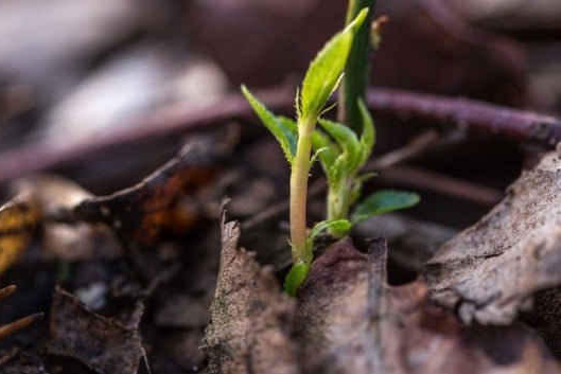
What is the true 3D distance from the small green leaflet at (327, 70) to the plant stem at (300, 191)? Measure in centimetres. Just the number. 1.9
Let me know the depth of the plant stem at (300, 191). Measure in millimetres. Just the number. 139
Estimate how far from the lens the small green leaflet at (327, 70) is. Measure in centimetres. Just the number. 13.1
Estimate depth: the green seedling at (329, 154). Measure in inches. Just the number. 5.9
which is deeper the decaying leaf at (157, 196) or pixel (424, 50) pixel (424, 50)
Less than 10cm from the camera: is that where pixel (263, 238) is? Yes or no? No
